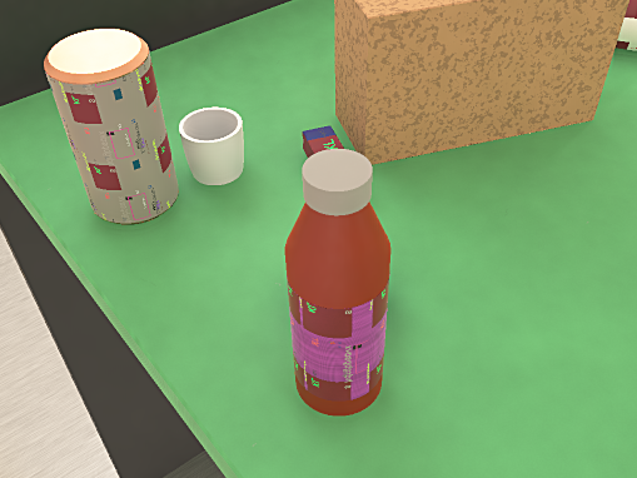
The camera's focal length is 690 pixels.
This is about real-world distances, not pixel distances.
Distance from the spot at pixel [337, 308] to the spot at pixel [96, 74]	0.220 meters
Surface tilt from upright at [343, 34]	0°
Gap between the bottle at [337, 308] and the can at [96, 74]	0.168 meters
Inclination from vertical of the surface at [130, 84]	0°
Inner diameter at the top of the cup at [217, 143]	0.041 meters
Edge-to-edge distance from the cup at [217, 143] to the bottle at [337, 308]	0.174 meters
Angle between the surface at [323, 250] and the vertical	22°
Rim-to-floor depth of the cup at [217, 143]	0.039 meters
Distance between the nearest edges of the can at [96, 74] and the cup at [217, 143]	0.012 meters
